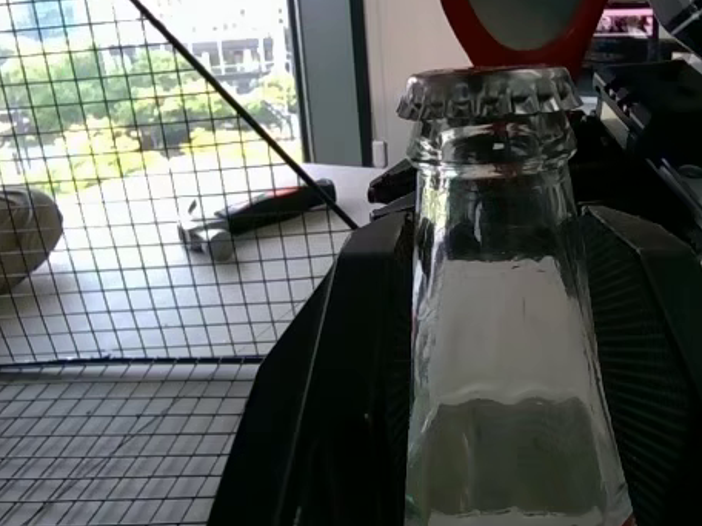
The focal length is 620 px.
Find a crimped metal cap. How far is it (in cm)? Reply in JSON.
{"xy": [465, 93], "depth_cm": 9.0}
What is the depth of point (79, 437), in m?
0.28
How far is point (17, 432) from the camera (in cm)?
28.3
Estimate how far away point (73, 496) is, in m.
0.24
